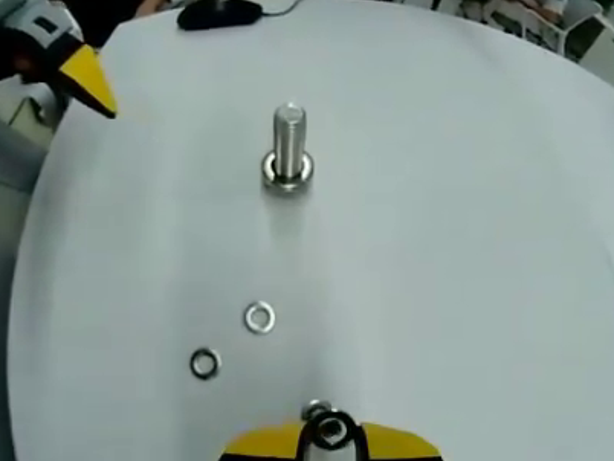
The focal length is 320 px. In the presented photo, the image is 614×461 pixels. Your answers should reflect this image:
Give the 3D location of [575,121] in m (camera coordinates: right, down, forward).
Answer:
(0.385, -0.184, 0.338)

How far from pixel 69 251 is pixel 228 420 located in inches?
6.84

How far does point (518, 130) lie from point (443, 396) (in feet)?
0.965

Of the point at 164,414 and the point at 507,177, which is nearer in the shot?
the point at 164,414

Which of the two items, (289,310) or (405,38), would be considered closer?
(289,310)

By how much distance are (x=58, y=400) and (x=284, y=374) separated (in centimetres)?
16.4

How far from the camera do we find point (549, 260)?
0.730 feet

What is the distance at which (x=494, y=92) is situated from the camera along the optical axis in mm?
325

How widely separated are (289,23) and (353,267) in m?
0.334

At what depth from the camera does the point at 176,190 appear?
0.747 ft

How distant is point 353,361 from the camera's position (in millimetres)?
179

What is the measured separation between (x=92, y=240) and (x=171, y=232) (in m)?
0.068

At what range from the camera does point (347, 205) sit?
228 mm

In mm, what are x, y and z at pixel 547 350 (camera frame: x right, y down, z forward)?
(185, 84, 186)

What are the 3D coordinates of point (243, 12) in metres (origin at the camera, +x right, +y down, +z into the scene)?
(-0.081, -0.282, 0.342)

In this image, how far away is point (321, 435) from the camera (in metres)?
0.108

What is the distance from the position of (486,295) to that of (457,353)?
0.164ft

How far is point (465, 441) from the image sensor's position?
0.156 meters

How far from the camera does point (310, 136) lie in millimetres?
257

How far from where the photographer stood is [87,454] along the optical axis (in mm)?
137

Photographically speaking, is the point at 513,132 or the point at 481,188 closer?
the point at 481,188

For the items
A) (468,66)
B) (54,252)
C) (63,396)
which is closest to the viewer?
(63,396)

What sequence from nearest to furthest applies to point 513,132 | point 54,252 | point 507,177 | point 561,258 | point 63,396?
1. point 63,396
2. point 54,252
3. point 561,258
4. point 507,177
5. point 513,132
